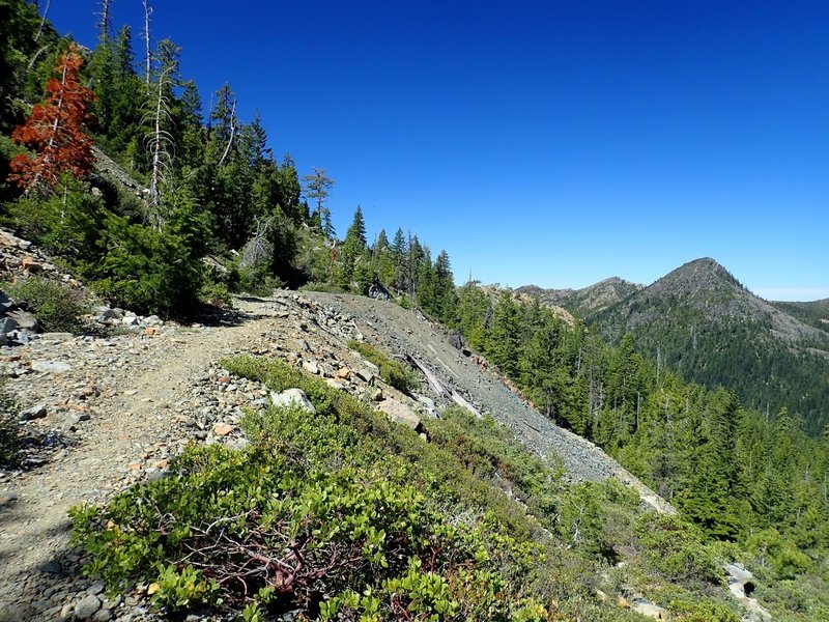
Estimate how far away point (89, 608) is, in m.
2.97
